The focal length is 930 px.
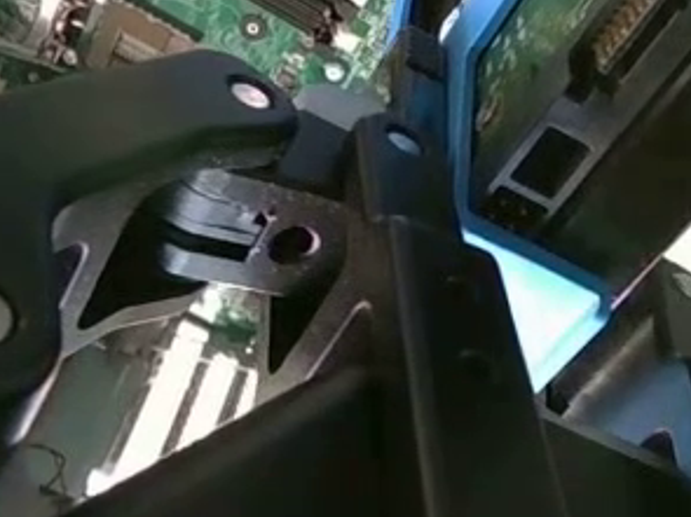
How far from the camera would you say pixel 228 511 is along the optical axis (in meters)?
0.069

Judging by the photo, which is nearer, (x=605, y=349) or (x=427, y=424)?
(x=427, y=424)

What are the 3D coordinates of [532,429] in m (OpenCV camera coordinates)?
(0.016, 0.014, 0.079)

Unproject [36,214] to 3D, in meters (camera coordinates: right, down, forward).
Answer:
(-0.026, -0.004, 0.082)

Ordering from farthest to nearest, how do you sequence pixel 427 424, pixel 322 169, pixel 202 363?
pixel 202 363, pixel 322 169, pixel 427 424

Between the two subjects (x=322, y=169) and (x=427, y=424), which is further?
(x=322, y=169)

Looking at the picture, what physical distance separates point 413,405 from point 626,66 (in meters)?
0.062

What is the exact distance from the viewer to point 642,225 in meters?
0.126

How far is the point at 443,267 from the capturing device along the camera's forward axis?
93 mm

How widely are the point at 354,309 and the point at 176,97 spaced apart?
1.26 inches

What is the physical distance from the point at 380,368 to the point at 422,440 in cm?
1.3

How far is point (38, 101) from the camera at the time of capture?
0.313ft

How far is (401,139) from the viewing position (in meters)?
0.119

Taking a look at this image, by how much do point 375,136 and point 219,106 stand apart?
20mm

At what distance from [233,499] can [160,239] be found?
49 mm

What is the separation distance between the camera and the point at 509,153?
0.128 m

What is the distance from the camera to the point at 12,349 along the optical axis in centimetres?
7.1

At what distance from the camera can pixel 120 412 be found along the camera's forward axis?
437mm

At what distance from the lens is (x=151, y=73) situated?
107 millimetres

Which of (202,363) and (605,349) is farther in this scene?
(202,363)

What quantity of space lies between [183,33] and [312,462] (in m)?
0.349

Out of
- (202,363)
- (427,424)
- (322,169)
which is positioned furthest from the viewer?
(202,363)

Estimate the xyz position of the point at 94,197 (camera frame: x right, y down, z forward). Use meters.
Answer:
(-0.024, -0.006, 0.090)
